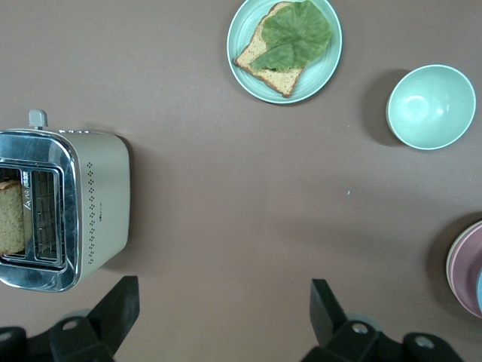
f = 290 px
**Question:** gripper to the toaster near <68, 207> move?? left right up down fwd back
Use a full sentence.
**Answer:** From the current fingertip position, the toaster near <68, 207> is reached by moving 0.25 m left, 0.00 m up and 0.26 m forward.

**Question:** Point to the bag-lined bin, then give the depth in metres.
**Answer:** I don't see a bag-lined bin.

